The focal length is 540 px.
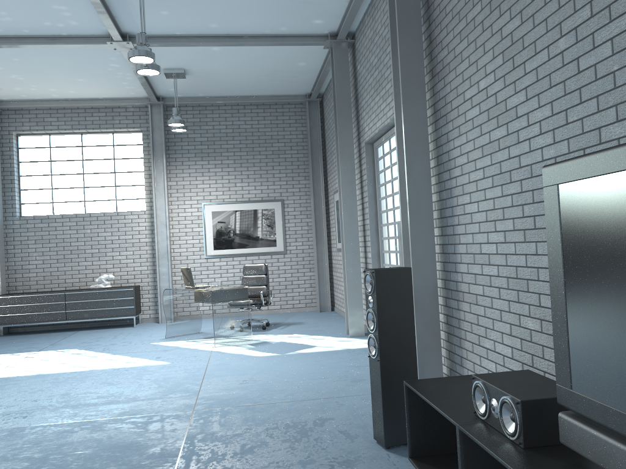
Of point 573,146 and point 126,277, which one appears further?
point 126,277

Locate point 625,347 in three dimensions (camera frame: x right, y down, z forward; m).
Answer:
(0.79, 0.29, 1.38)

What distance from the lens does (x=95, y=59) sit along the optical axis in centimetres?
762

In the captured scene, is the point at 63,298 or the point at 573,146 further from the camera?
the point at 63,298

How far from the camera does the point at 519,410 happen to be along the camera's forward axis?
1796 mm

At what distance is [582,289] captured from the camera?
1.54m

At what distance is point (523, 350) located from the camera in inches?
126

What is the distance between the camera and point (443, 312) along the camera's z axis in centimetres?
447

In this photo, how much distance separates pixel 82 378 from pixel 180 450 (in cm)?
265

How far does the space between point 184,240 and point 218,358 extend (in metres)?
4.16

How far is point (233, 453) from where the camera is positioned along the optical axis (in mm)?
3217

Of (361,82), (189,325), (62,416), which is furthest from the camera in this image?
(189,325)

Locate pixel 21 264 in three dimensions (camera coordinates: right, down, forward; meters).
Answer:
(-5.09, 0.53, 9.47)

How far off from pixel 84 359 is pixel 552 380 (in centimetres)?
583

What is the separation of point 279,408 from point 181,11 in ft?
15.3

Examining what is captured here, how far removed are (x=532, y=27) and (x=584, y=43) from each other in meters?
0.49

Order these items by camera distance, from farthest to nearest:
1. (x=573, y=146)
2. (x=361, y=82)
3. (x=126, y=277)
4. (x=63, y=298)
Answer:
(x=126, y=277), (x=63, y=298), (x=361, y=82), (x=573, y=146)

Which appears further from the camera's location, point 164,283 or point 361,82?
point 164,283

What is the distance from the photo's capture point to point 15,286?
945cm

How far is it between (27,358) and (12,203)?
3.83m

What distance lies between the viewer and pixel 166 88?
915 centimetres

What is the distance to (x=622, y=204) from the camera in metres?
1.36

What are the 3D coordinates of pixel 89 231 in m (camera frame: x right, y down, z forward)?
(-3.97, -0.05, 9.64)
